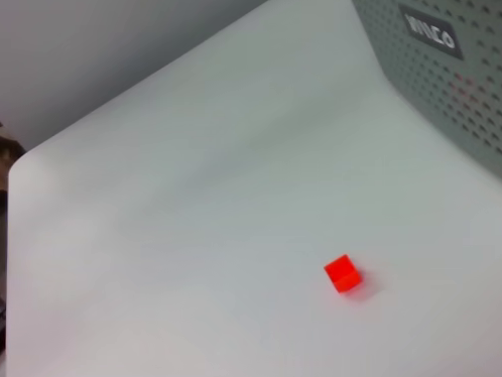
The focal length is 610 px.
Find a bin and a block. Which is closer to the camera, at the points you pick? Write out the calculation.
Bin: at (491, 54), depth ≈ 27.0 cm
Block: at (342, 273), depth ≈ 34.2 cm
Compare the depths: 27.0 < 34.2
Closer: bin
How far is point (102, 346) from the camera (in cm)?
40.3
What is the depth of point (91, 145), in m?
0.64
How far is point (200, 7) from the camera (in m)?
0.74
